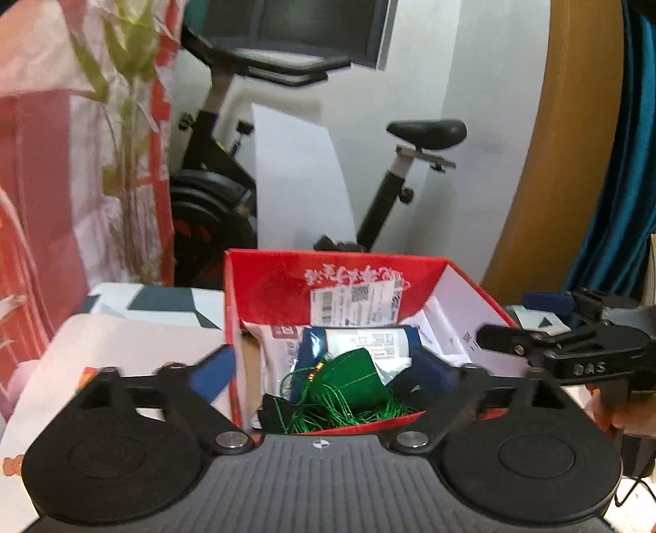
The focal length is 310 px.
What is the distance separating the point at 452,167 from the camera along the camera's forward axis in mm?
874

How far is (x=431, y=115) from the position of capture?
3.420 feet

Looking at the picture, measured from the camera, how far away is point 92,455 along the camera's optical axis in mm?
43

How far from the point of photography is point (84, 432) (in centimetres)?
4.9

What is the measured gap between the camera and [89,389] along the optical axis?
0.231 feet

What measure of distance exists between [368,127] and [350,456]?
3.838 feet

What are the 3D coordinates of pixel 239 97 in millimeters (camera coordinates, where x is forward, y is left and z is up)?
(925, 290, 632)

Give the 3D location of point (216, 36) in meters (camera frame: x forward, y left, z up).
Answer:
(0.909, 0.429, 0.981)

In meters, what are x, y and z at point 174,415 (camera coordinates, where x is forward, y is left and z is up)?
(0.068, 0.038, -0.037)

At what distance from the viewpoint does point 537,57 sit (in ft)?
1.62

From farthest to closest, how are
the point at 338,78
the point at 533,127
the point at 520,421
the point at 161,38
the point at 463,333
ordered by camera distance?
the point at 338,78
the point at 533,127
the point at 161,38
the point at 463,333
the point at 520,421

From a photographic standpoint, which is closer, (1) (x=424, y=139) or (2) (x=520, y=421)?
(2) (x=520, y=421)

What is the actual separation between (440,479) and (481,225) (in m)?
0.92

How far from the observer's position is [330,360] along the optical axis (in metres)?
0.26

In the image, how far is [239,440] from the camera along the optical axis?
5.9 cm

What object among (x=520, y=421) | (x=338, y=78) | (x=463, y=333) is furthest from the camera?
(x=338, y=78)

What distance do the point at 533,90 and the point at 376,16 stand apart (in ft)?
2.51

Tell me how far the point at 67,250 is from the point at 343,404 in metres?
0.42

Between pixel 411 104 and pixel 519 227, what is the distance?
2.195 ft

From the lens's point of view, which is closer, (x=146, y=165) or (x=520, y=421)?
(x=520, y=421)

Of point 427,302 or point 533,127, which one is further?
point 533,127

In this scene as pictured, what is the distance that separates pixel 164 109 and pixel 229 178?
0.30m

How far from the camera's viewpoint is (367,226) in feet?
3.13
